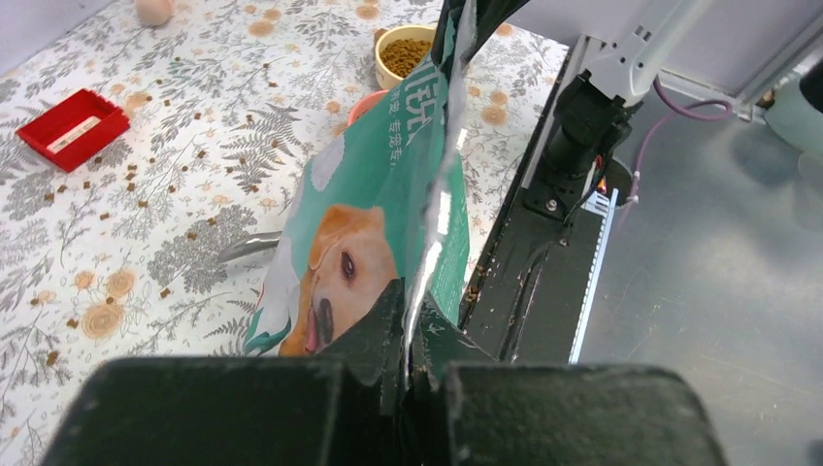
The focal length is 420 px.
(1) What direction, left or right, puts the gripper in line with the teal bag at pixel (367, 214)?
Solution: left
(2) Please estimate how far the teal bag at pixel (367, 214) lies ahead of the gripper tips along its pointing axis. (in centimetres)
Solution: 4.8
